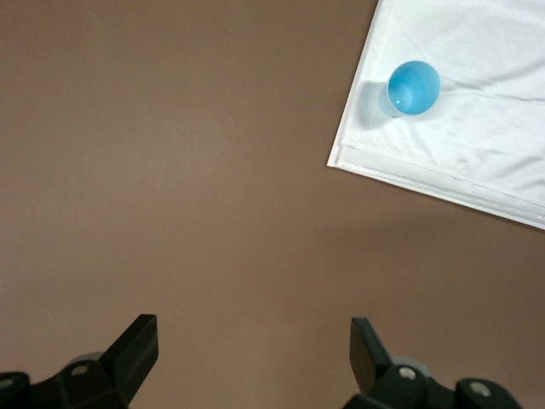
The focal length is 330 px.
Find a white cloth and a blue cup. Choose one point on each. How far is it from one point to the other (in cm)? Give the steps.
White cloth: at (472, 152), depth ~ 55.4 cm
Blue cup: at (413, 85), depth ~ 51.1 cm
Offset in the image plane ~ 15.3 cm
Depth offset = 55.4 - 51.1 = 4.3 cm
Straight-line distance = sqrt(offset in the image plane**2 + depth offset**2) = sqrt(15.3**2 + 4.3**2) = 15.9 cm
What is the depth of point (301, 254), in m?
0.594
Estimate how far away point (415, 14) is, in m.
0.533
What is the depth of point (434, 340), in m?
0.603
